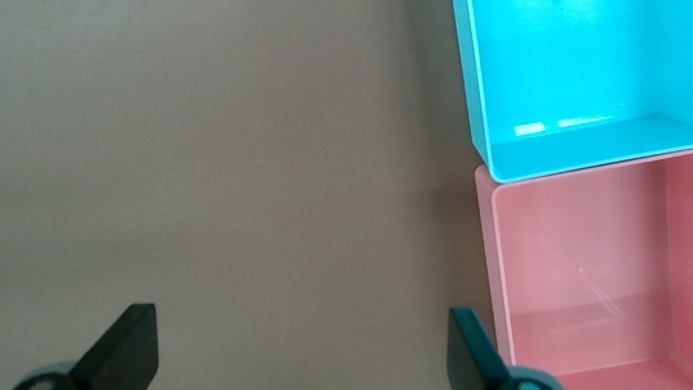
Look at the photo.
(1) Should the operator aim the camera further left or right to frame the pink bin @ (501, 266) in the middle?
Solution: Right
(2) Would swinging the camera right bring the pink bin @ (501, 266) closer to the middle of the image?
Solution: Yes
